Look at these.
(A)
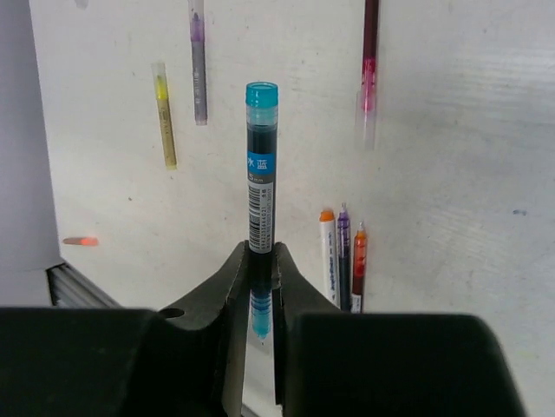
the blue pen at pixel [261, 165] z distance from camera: 0.124 meters.
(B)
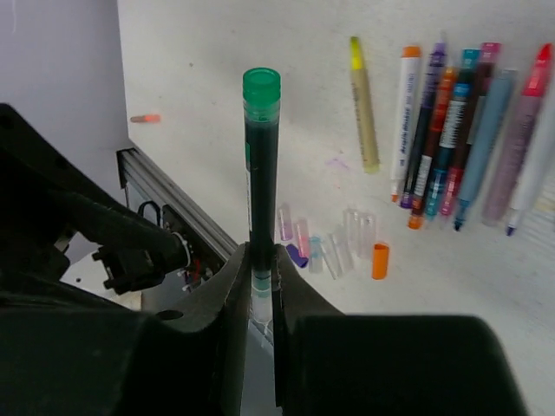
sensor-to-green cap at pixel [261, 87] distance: 0.087 meters.
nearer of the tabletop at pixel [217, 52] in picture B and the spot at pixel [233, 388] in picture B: The spot at pixel [233, 388] in picture B.
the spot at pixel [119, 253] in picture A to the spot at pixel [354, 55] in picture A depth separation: 0.285 meters.
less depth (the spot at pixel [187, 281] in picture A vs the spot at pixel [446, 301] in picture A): The spot at pixel [446, 301] in picture A.
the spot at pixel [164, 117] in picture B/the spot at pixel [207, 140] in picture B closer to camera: The spot at pixel [207, 140] in picture B.
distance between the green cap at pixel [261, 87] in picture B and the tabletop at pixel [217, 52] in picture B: 0.357 meters.
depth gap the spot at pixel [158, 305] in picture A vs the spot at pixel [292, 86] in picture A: 0.216 meters.
